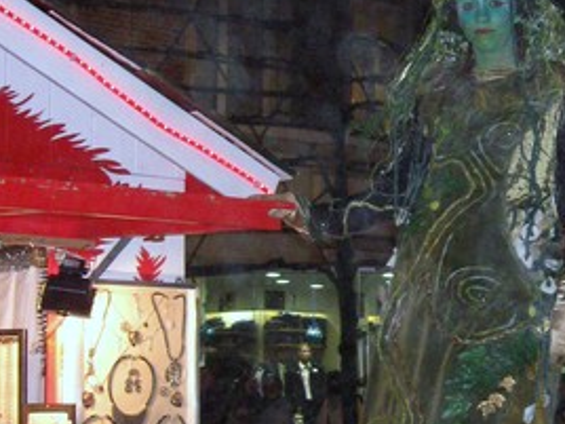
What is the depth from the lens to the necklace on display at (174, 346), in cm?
487.9
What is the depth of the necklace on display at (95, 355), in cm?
472.7
